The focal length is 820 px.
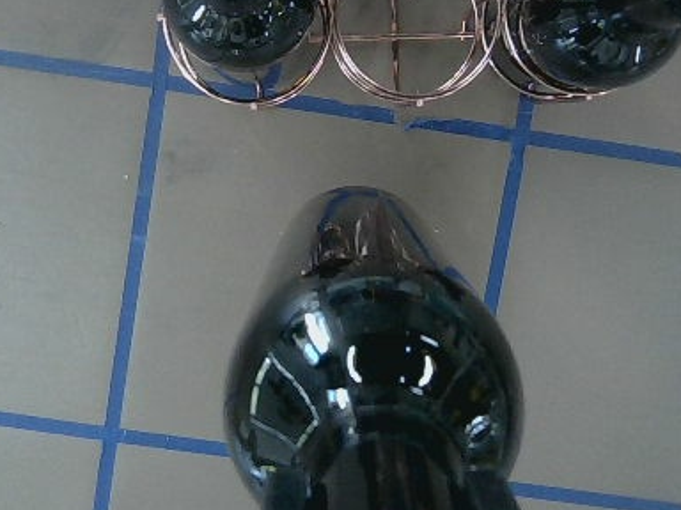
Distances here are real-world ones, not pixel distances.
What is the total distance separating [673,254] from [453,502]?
453 millimetres

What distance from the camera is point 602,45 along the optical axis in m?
0.35

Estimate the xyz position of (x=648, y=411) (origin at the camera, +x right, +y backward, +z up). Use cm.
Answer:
(21.1, -57.0, -10.7)

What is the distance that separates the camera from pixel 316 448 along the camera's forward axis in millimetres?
166

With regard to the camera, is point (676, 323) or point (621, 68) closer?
point (621, 68)

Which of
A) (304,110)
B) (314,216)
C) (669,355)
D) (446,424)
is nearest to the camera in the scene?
(446,424)

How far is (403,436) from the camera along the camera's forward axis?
0.16m

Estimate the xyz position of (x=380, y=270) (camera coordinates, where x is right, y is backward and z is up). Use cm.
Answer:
(1.0, -19.9, -0.4)

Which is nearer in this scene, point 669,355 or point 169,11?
point 169,11

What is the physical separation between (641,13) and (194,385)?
0.37 metres

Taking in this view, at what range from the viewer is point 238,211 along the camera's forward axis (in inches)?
21.20

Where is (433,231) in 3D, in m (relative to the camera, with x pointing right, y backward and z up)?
(0.062, -0.544, 0.016)

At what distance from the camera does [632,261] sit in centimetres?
55.2

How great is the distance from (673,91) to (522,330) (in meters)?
0.19

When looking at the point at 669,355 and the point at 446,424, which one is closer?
the point at 446,424

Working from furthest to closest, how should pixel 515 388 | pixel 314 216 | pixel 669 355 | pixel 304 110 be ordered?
pixel 669 355 > pixel 304 110 > pixel 314 216 > pixel 515 388

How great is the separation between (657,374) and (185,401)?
32.1 centimetres

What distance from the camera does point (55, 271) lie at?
0.54 m

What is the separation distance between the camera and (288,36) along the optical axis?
0.36 meters

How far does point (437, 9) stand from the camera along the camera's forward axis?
0.52 metres

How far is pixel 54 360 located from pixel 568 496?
0.36 meters

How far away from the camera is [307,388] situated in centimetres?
17.8

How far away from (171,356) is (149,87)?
17.9cm
